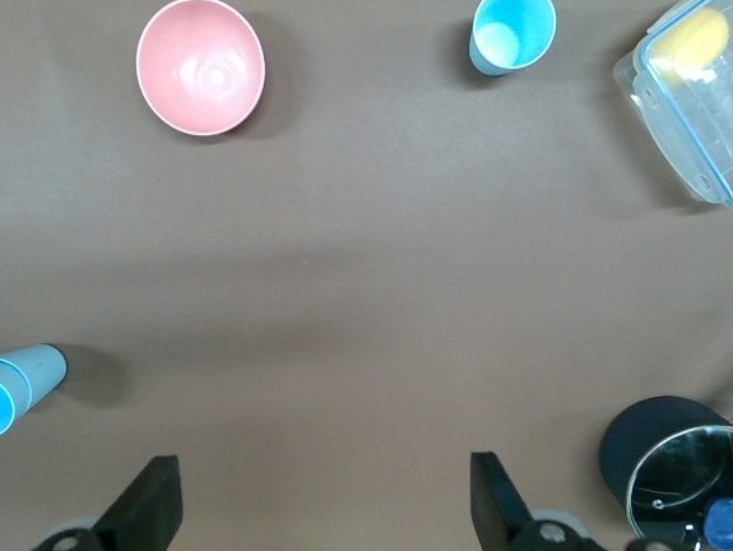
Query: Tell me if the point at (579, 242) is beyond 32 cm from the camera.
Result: yes
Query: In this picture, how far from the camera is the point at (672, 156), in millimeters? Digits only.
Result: 521
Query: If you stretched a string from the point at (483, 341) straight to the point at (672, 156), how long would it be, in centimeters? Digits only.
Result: 28.4
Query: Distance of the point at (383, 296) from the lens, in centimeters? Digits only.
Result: 59.1
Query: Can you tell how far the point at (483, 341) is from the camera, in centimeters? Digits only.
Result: 59.8
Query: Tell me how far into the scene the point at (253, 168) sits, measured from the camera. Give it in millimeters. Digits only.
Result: 568
